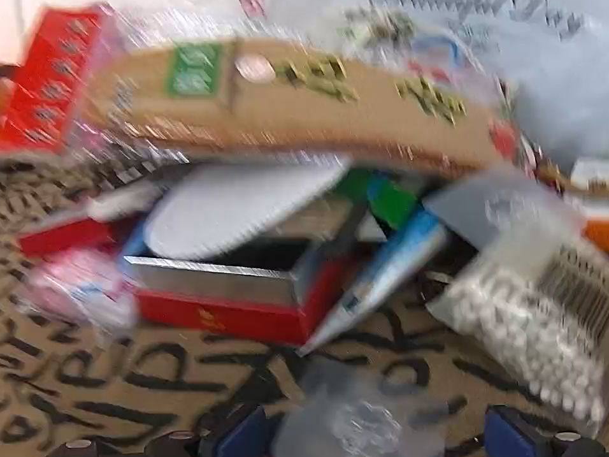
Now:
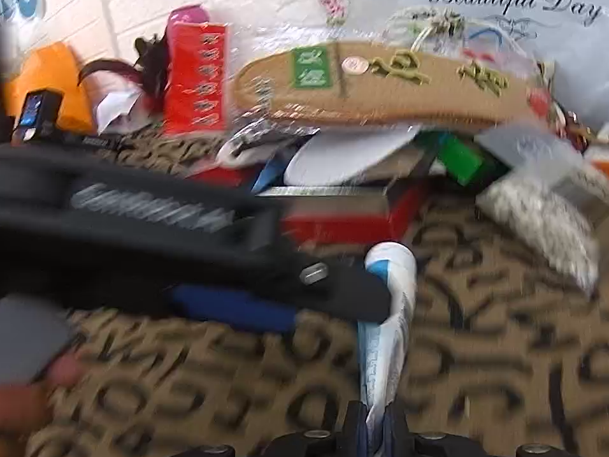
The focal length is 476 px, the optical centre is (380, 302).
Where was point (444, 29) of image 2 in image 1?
[387, 36]
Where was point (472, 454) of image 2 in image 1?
on the gripper
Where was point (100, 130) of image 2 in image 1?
hidden
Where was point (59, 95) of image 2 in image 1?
out of view
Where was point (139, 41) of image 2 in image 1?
hidden
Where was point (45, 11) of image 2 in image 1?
out of view
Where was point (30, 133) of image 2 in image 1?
out of view
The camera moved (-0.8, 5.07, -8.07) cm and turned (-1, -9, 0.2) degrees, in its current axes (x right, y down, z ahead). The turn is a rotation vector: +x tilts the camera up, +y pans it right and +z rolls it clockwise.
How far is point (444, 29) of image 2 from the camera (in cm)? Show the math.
Match in image 1: (387, 36)
Lens distortion: too large to triangulate
Estimated depth ≈ 33.6 cm
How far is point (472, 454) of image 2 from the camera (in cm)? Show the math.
Match in image 1: it moves with the camera, so can't triangulate
Estimated depth ≈ 8.9 cm
